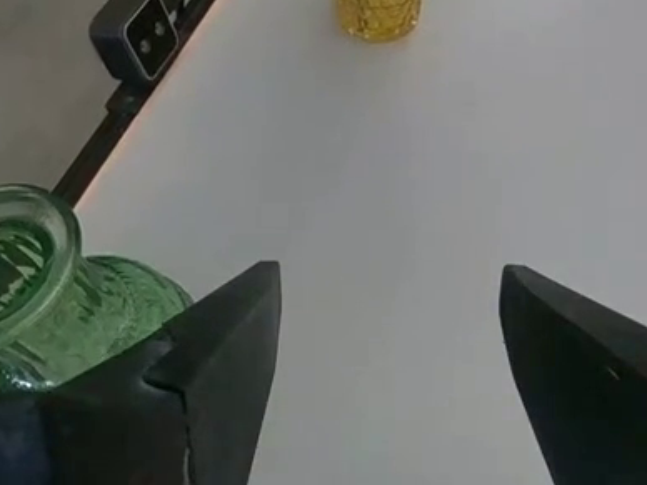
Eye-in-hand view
Q1. Across and up/down, how far is the green vase near column 9, row 295 from where the TCP is pointing? Reply in plain English.
A1. Slide 103 millimeters left and 23 millimeters down.

Q2. Would the hand remain short of the green vase near column 9, row 295 following a 20 millimeters forward move along its axis?
A2. yes

